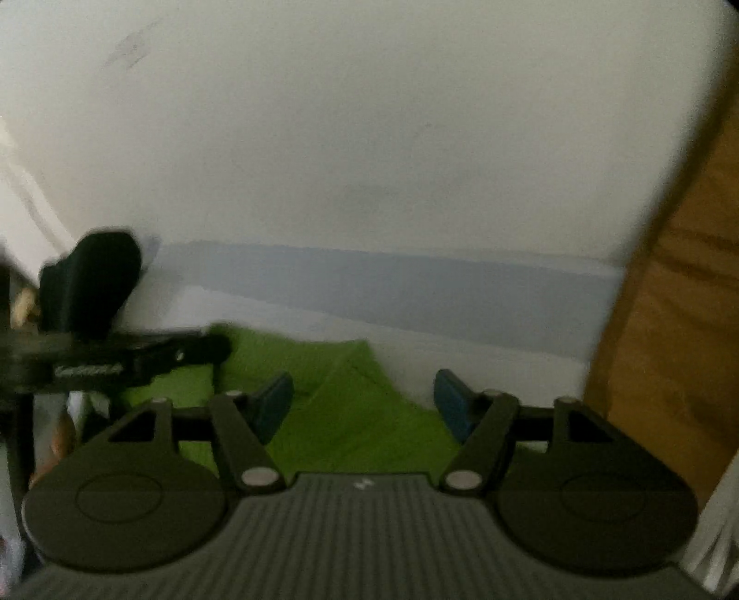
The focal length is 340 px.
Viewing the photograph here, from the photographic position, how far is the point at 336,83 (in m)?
0.141

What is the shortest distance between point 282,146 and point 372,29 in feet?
0.345

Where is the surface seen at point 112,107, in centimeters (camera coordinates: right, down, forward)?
(-24.7, -19.6, 24.3)

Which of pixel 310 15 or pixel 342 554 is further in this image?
pixel 310 15

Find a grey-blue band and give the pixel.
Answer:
(415, 290)

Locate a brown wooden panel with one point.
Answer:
(679, 323)

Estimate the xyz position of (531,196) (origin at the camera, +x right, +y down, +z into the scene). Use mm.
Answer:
(84, -48, 139)

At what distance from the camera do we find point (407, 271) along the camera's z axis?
0.805ft

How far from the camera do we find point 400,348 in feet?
0.810

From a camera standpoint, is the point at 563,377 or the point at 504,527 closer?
the point at 504,527

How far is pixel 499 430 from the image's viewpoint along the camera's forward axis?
7.0cm

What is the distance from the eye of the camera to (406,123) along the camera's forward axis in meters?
0.142

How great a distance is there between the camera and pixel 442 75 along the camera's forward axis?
114 millimetres

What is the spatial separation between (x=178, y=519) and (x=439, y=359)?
20.6 cm

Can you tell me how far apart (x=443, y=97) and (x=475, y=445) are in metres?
0.130

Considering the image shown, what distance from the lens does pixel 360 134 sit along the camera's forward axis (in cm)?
16.2

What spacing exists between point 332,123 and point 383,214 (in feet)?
0.217

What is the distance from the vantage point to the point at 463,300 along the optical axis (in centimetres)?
22.7

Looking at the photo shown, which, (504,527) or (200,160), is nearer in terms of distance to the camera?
(504,527)

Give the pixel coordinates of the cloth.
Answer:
[350, 406]
